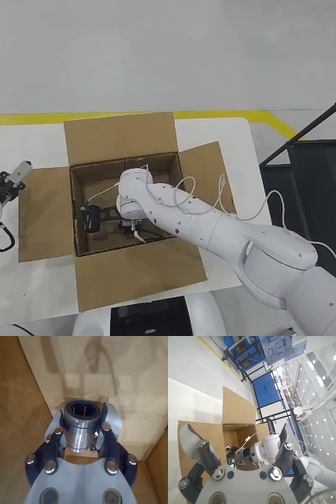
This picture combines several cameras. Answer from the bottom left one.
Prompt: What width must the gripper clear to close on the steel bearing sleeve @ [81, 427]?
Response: 4.2 cm.

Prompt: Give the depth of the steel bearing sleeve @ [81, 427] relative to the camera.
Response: 9.5 cm.

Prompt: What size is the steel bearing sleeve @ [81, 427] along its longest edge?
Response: 7.8 cm.

